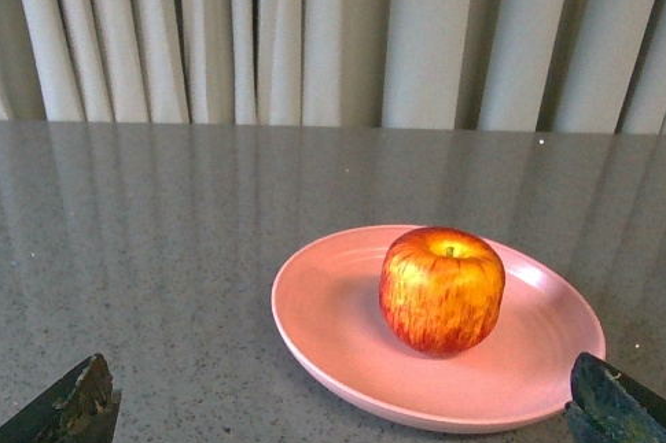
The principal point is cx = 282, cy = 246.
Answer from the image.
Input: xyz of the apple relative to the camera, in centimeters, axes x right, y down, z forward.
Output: (8.5, 1.4, 29.1)
